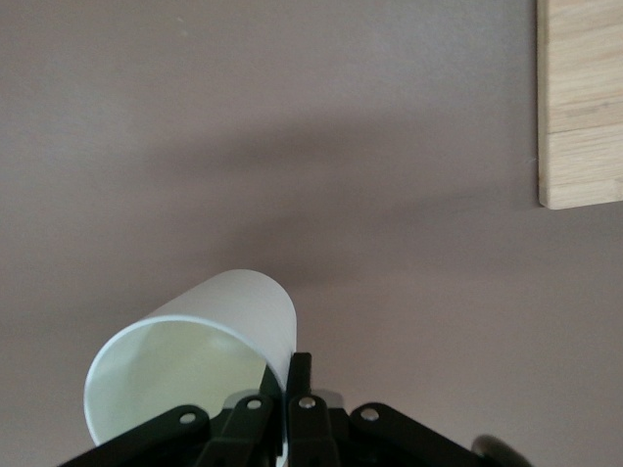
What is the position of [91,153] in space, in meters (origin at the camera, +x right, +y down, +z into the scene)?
(-0.176, -0.065, 0.304)

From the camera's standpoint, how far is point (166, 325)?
18.4 centimetres

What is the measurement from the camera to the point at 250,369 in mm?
209

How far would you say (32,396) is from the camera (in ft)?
1.337

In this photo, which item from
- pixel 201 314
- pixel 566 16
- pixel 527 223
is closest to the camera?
pixel 201 314

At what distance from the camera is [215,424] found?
115 millimetres

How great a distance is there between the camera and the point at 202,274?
1.082 feet

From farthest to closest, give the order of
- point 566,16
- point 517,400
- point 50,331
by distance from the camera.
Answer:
point 50,331, point 517,400, point 566,16

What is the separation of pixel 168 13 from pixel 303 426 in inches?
10.89

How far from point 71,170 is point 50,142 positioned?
0.027 m

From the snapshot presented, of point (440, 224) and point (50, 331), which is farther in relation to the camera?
point (50, 331)

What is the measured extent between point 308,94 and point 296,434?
0.747 ft

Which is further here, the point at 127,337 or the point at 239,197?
the point at 239,197

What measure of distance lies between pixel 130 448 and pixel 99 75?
0.911ft

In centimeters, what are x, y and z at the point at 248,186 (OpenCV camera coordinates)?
(-4.9, -3.7, 29.7)

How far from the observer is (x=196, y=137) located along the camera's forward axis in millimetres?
289

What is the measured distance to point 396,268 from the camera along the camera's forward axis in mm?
306

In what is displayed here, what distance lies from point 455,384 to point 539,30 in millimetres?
282

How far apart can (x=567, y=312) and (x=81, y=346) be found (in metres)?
0.443

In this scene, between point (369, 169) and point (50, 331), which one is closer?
point (369, 169)

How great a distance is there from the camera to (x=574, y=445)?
343 millimetres

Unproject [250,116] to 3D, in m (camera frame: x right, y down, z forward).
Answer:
(-0.045, -0.086, 0.279)

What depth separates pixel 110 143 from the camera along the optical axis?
299mm
